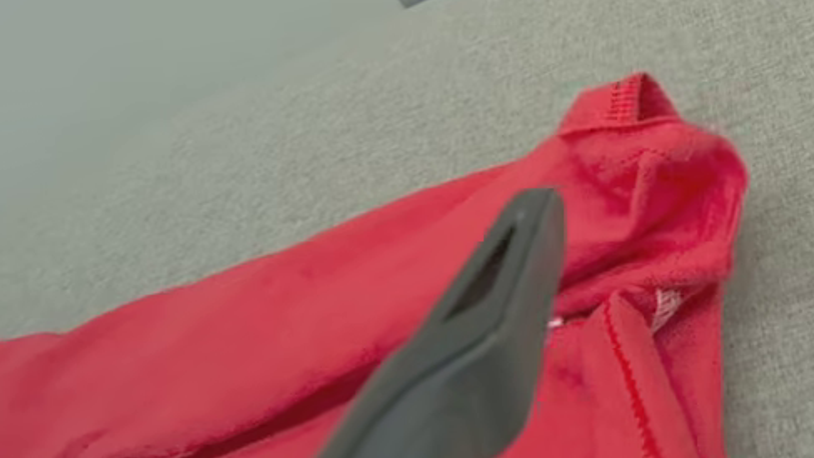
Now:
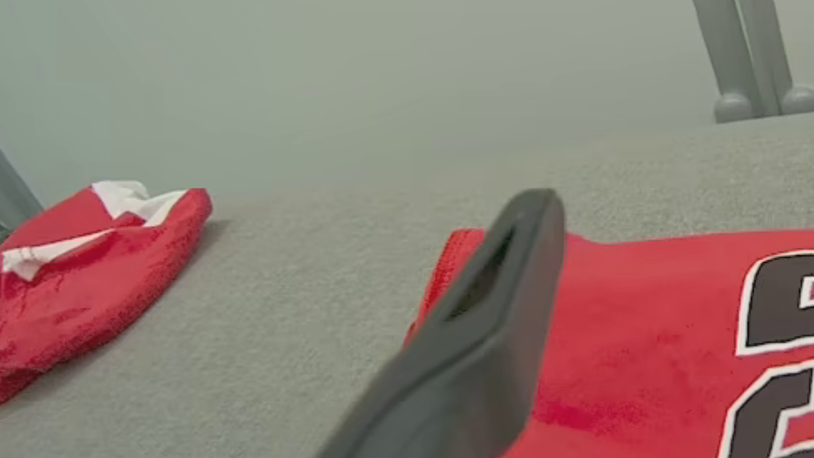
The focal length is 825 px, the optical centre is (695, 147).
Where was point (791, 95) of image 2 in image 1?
out of view
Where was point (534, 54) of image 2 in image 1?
out of view
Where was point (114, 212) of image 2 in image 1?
out of view
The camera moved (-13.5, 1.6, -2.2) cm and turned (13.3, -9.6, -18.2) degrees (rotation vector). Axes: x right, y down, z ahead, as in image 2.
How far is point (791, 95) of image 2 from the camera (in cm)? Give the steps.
In image 1: out of view, so can't triangulate
Estimated depth ≈ 79.3 cm
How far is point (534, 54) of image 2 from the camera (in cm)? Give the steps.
In image 1: out of view, so can't triangulate
Estimated depth ≈ 84.2 cm
